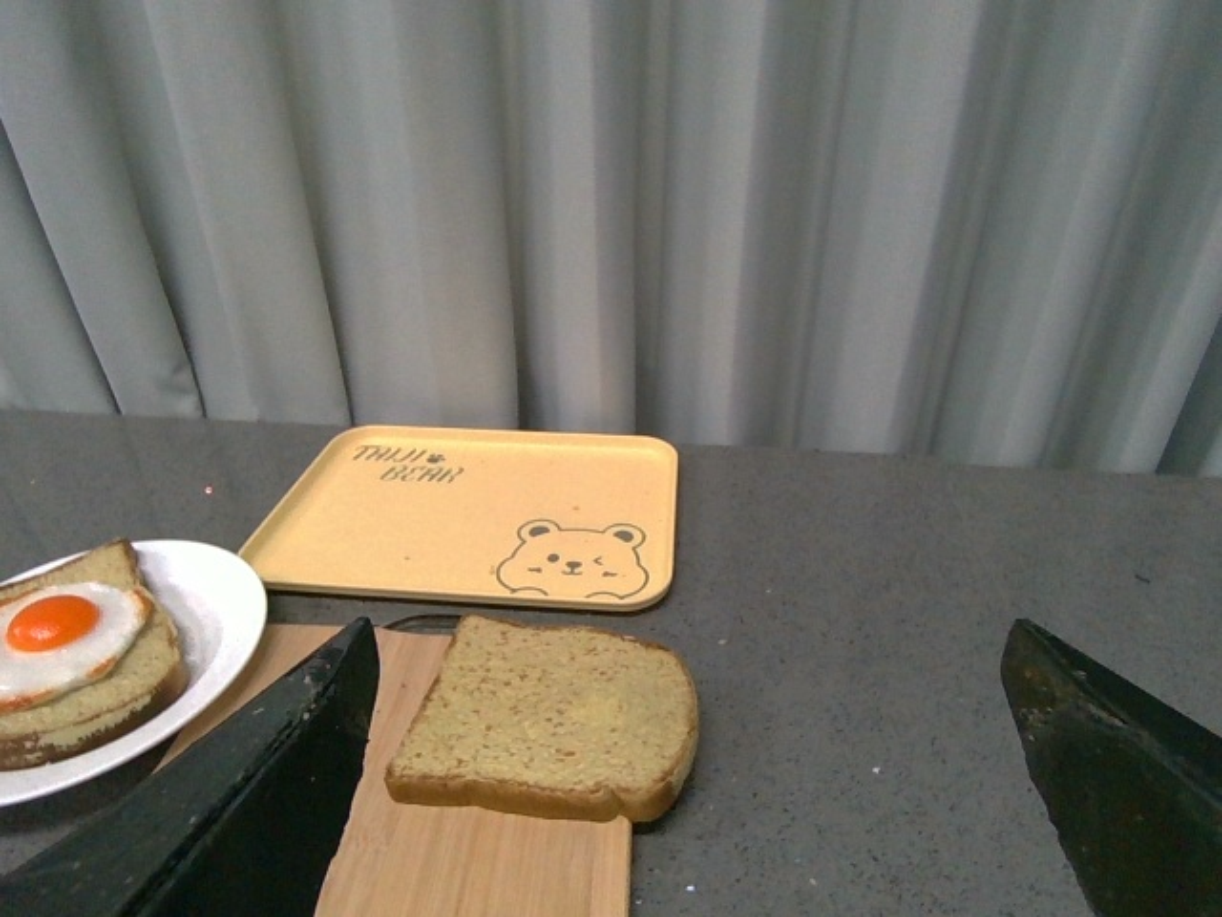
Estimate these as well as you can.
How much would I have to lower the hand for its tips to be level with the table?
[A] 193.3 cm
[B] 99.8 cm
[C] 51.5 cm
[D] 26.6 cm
D
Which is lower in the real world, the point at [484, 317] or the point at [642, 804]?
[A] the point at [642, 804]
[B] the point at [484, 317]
A
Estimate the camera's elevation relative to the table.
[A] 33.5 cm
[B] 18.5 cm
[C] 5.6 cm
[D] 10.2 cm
A
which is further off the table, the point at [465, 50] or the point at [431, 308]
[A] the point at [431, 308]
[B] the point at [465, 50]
B
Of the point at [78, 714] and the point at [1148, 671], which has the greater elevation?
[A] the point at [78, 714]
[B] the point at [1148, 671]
A
